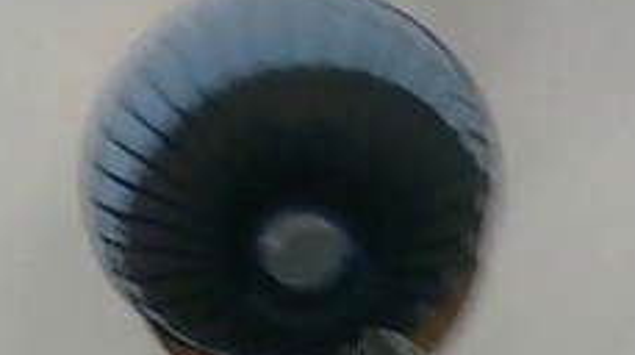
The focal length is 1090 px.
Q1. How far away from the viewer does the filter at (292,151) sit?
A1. Close to 30.5cm.

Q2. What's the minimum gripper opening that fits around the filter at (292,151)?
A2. It's about 9.6cm across.

